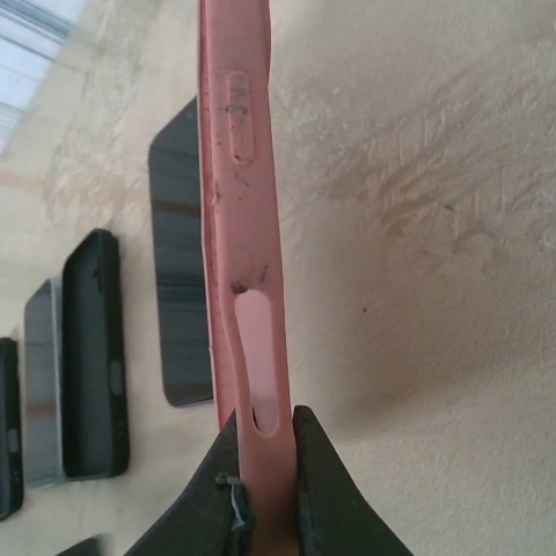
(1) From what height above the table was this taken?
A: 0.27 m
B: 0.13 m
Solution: B
